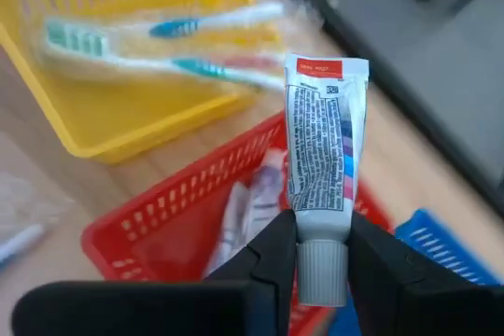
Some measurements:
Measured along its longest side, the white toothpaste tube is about 3 in.
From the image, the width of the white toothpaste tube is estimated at 1 in.
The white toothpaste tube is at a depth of 4 in.
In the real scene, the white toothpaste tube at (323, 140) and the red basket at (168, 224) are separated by 6 in, point to point.
